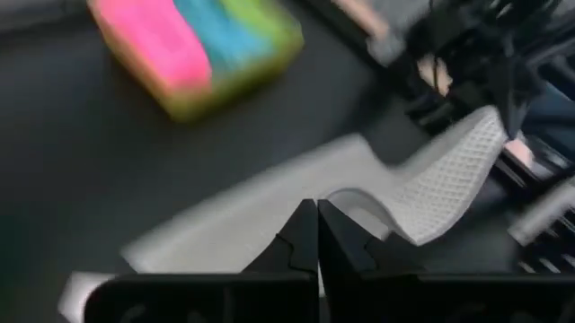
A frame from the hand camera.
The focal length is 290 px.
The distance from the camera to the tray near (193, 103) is 394mm.
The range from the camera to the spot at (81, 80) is 378mm.
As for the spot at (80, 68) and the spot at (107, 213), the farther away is the spot at (80, 68).
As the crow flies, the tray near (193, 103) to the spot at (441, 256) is 433mm.
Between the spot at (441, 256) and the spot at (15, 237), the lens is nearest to the spot at (15, 237).
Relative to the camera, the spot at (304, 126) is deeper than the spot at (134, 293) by 440mm.
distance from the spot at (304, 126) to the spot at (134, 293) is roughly 449mm
